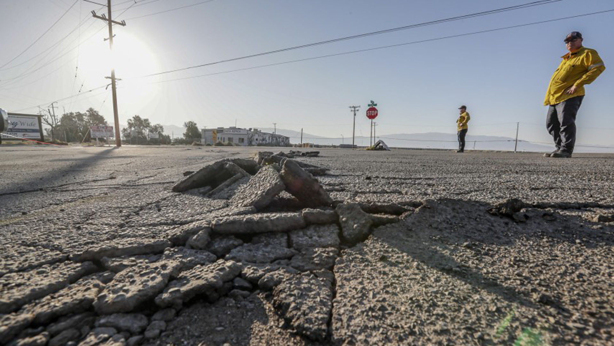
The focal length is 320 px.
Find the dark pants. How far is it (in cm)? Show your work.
Position in the image: (563, 123)
Endpoints: (560, 151), (566, 100)
Size in the image = sqrt((566 - 560)^2 + (151 - 100)^2) = 51 px
True size ≈ 75.6 cm
Depth = focal length * true size / size in the image = 320 * 75.6 / 51 = 474.4 cm
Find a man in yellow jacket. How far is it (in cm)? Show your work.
Position in the image: (569, 93)
Endpoints: (554, 157), (581, 34)
Size in the image = sqrt((581 - 554)^2 + (157 - 34)^2) = 126 px
True size ≈ 178.5 cm
Depth = focal length * true size / size in the image = 320 * 178.5 / 126 = 453.3 cm
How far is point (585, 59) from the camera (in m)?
4.35
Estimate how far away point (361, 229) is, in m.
1.80
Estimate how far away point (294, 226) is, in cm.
183.1
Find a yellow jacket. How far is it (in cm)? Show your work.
Position in the image: (573, 74)
Endpoints: (543, 103), (596, 53)
Size in the image = sqrt((596 - 543)^2 + (103 - 53)^2) = 73 px
True size ≈ 101.1 cm
Depth = focal length * true size / size in the image = 320 * 101.1 / 73 = 443.2 cm
